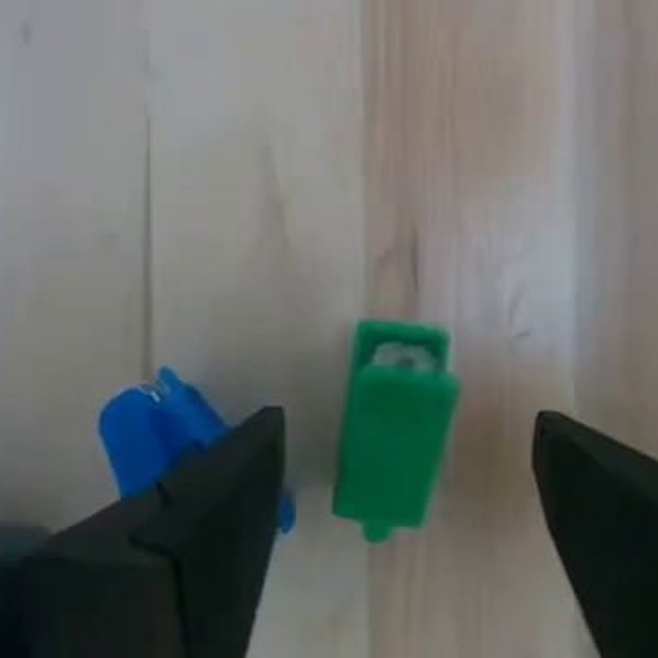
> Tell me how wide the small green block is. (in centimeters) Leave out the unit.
1.8
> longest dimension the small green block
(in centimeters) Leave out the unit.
4.0
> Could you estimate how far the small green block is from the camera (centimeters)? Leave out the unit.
9.6
